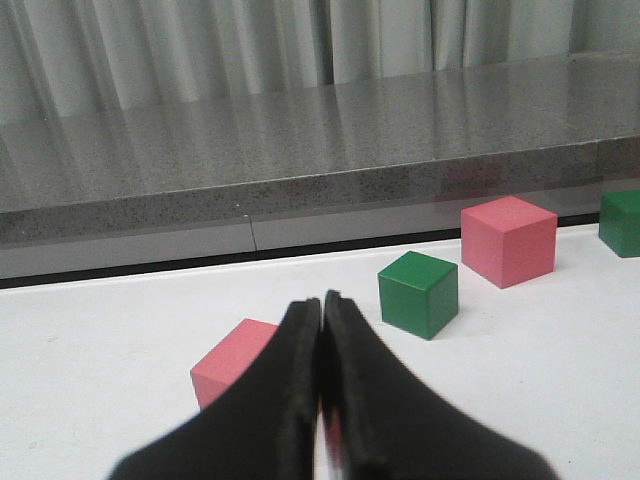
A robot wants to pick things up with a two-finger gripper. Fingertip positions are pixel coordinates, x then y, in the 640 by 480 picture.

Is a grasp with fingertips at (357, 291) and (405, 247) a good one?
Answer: No

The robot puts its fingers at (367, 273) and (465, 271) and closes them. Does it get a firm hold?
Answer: No

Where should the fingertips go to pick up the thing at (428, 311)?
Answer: [[377, 292], [461, 309]]

